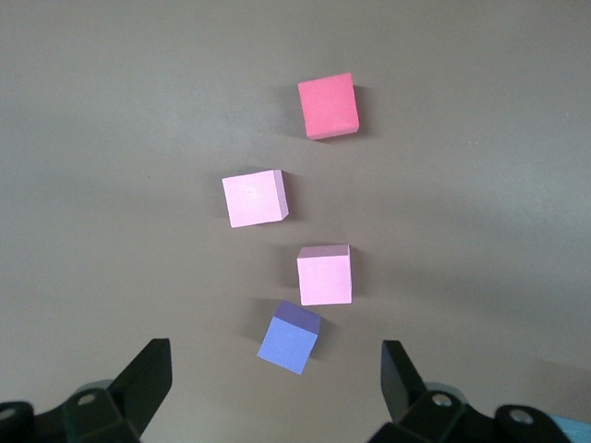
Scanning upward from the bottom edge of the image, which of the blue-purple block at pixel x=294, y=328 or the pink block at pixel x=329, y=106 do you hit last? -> The pink block.
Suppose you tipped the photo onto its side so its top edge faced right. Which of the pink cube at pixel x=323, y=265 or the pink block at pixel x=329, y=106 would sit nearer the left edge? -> The pink cube.
